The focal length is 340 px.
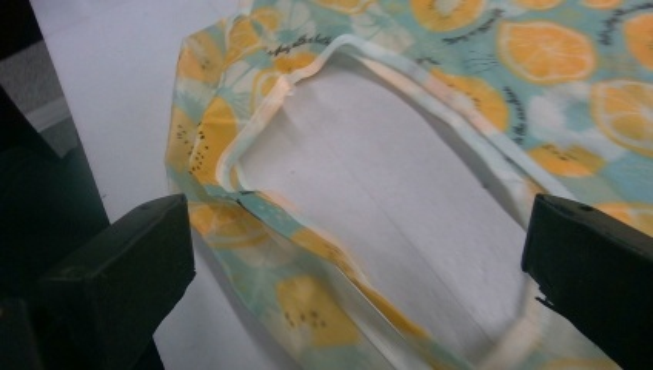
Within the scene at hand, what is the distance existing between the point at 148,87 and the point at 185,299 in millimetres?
130

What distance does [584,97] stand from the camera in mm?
164

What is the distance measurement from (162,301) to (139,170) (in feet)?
0.39

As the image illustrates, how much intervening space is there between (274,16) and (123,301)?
19.2cm

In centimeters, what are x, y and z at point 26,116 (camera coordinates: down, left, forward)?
(-3.9, 17.3, 19.3)

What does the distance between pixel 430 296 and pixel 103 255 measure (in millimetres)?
110

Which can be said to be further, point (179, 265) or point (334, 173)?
point (334, 173)

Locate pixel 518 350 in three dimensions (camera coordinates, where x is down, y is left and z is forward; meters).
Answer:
(0.058, -0.067, 0.116)

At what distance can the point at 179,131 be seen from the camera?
142 mm

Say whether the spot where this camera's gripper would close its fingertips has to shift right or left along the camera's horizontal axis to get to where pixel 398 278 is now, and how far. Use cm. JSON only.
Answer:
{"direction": "right", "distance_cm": 2.0}

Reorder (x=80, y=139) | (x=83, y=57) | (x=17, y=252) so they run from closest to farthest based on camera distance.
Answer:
1. (x=17, y=252)
2. (x=80, y=139)
3. (x=83, y=57)

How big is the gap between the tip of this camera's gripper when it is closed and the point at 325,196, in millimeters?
44

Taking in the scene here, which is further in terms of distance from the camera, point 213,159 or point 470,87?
point 470,87

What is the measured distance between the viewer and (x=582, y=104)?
163mm

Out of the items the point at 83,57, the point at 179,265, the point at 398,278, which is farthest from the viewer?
the point at 83,57

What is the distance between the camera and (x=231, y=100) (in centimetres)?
14.7

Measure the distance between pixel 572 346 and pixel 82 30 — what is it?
0.32m

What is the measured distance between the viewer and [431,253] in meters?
0.14

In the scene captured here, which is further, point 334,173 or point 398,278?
point 334,173

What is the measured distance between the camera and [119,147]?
179mm

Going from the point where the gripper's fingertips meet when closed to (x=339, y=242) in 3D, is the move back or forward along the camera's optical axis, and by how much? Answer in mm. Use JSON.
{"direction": "forward", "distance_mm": 32}

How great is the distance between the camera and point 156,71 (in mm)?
203

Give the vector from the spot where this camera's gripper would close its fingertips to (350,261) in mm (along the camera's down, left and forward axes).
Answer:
(25, -1, 27)

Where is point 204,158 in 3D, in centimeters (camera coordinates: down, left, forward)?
(-1.1, 5.0, 13.7)

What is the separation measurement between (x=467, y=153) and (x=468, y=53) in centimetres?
6.5

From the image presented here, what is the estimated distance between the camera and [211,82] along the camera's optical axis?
0.523 ft

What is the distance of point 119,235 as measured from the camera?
67 millimetres
